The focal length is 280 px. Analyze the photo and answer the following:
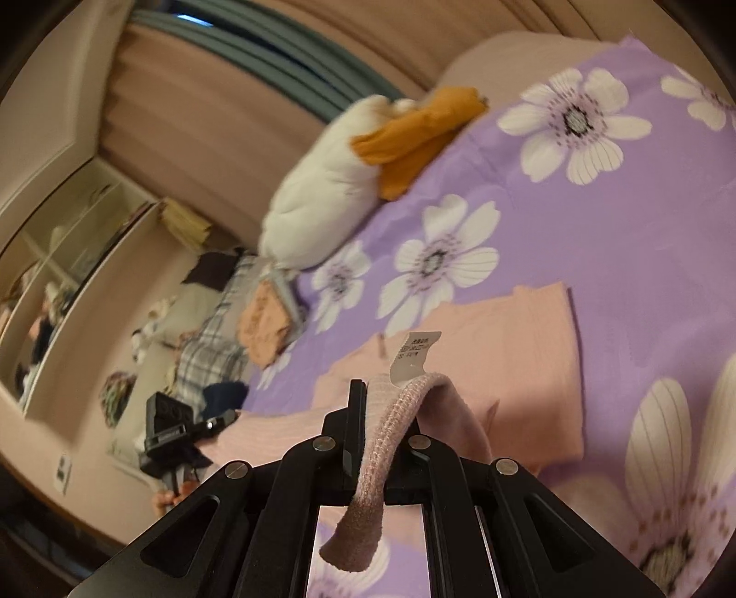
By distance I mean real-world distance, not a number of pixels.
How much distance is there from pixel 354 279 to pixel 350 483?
574mm

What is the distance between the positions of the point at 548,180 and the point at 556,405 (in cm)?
29.0

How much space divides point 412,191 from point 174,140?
1.582 m

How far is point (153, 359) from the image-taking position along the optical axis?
122.5cm

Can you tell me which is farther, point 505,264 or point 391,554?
point 505,264

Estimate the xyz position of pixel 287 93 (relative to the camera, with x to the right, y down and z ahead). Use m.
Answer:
(-0.361, -1.004, 0.957)

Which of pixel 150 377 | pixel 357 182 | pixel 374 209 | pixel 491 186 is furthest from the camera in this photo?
pixel 150 377

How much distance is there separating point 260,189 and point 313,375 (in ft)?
4.262

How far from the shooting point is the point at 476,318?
283 mm

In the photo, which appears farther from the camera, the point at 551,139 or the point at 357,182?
the point at 357,182

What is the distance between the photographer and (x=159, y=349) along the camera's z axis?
127.0cm

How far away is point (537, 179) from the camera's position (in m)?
0.306

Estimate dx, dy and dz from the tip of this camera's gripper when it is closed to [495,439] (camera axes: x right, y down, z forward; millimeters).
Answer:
(99, 60, 61)

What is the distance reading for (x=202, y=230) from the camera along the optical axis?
1.493m

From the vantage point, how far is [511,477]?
0.061 meters

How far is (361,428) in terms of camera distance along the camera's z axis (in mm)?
90

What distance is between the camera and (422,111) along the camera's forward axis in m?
0.409

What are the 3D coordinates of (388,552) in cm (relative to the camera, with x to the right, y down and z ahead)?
(2.0, 22.5, 20.1)

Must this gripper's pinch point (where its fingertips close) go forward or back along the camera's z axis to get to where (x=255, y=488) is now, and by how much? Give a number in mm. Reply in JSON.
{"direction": "back", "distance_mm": 65}

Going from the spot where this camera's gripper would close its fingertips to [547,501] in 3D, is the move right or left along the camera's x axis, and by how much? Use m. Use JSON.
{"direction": "right", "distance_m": 0.044}

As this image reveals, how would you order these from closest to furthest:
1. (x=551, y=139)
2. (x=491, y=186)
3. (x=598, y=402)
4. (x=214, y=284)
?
(x=598, y=402)
(x=551, y=139)
(x=491, y=186)
(x=214, y=284)

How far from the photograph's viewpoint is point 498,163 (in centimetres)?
35.4

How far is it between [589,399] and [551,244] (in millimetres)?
172

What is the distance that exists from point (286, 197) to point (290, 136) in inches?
33.64

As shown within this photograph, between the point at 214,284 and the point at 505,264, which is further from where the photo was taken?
the point at 214,284

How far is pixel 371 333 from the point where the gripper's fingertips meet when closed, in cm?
32.9

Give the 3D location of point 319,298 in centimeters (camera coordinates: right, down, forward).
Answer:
(-12.6, -4.5, 74.6)
